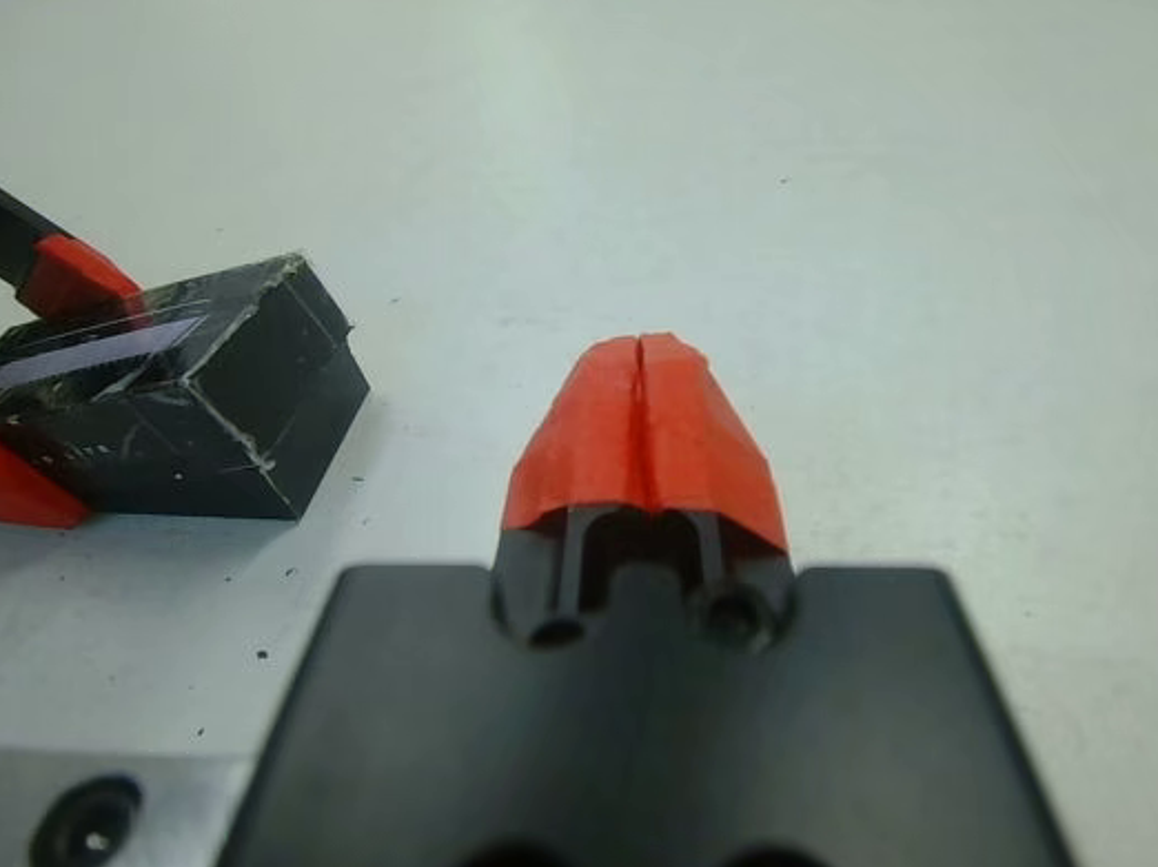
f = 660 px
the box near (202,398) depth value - 5.3in
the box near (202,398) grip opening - 2.1in
